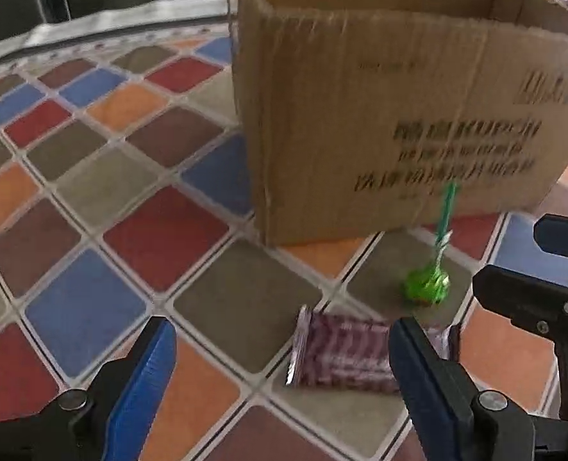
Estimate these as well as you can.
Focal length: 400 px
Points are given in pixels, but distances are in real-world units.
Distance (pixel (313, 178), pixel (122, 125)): 22.0 centimeters.
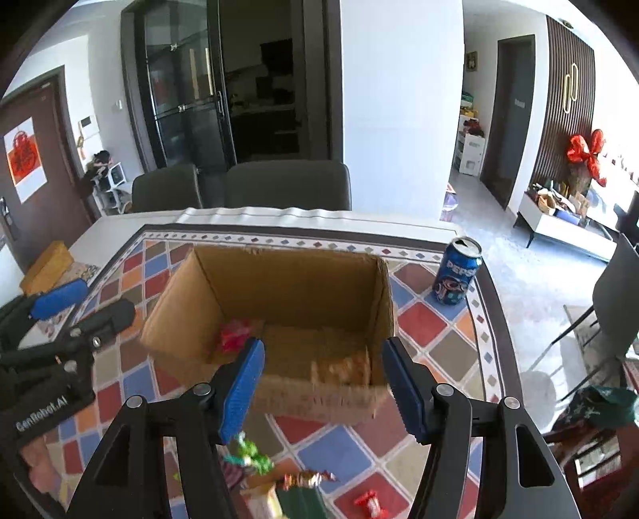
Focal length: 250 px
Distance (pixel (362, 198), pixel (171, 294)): 127.5 centimeters.
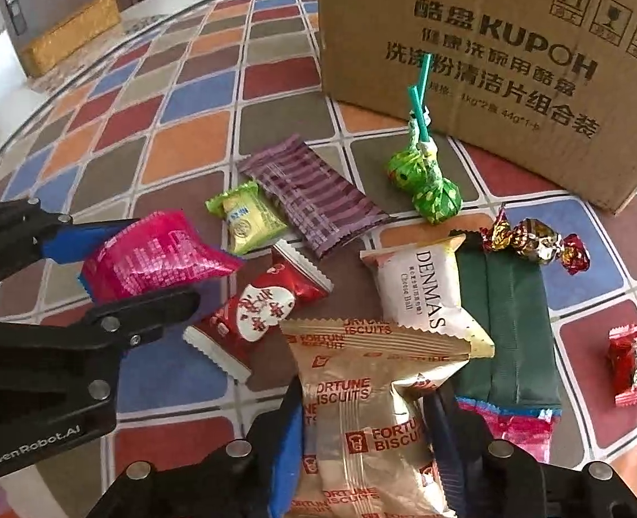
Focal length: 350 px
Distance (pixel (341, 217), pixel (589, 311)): 14.2 centimeters.
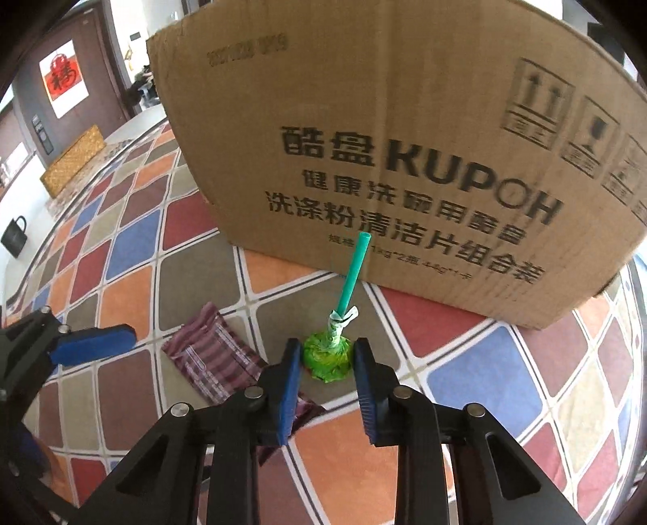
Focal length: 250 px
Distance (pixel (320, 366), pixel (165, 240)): 17.7 centimeters.
